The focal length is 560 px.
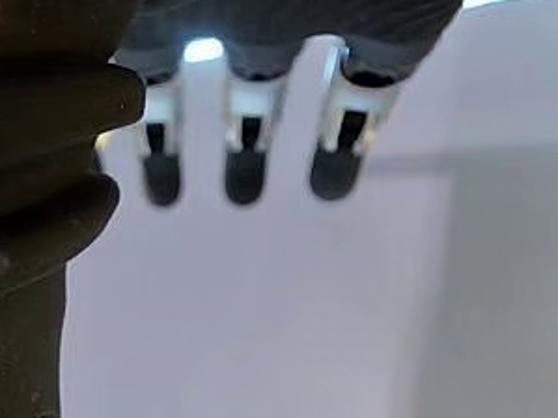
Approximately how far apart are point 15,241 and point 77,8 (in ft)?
0.08

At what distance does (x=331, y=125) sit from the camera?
0.16 meters

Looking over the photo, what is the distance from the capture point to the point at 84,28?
0.06 metres

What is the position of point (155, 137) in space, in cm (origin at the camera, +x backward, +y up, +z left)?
(-16.5, 2.1, 3.6)

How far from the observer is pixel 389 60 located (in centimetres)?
12.1

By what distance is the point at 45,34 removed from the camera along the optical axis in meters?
0.06

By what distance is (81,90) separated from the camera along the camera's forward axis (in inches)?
2.35

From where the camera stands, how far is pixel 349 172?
0.576ft

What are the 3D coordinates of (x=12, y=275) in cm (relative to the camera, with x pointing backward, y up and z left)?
(-5.5, -0.7, 2.8)

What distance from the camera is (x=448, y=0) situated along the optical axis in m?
0.10

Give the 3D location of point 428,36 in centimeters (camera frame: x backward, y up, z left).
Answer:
(-11.2, 3.0, -2.5)

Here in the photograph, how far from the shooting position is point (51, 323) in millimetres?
69

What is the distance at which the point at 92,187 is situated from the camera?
0.07 m
